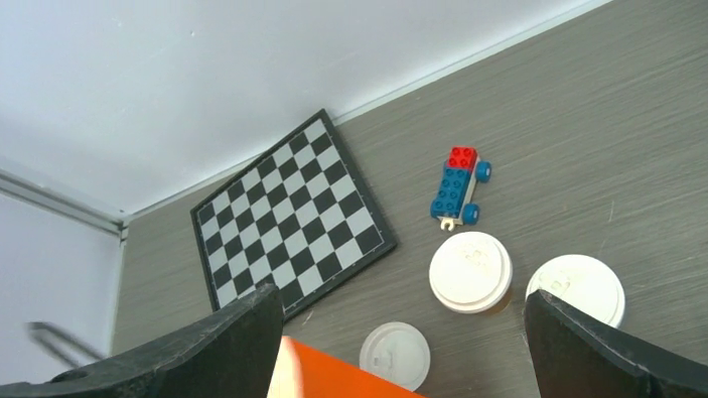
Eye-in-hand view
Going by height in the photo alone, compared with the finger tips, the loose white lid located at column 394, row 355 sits lower.
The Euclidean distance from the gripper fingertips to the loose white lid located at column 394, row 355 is 16.8 in.
